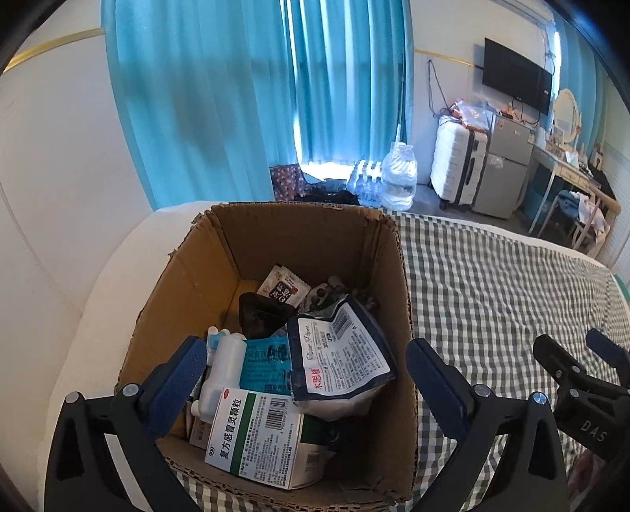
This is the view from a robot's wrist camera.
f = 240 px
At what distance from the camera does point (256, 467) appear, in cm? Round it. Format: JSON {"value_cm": 13}
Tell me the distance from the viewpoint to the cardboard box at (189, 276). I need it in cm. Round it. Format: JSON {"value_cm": 27}
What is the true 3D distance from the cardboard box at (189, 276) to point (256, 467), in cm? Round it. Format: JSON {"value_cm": 22}
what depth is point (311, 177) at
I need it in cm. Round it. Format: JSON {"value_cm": 184}
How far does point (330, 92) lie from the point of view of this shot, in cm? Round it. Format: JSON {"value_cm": 163}
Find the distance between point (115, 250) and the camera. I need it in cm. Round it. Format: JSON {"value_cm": 48}
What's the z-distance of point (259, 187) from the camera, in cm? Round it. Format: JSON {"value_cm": 131}
